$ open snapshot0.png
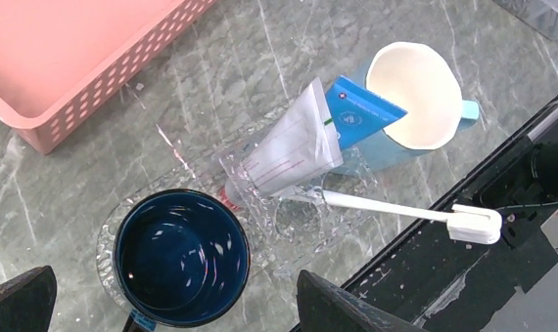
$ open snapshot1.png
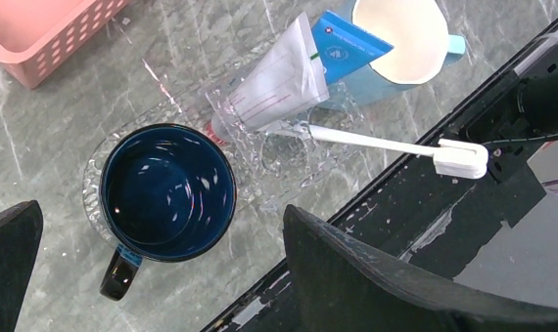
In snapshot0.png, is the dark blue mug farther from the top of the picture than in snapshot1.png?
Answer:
Yes.
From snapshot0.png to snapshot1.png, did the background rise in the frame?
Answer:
Yes.
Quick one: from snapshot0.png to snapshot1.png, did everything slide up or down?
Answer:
Up.
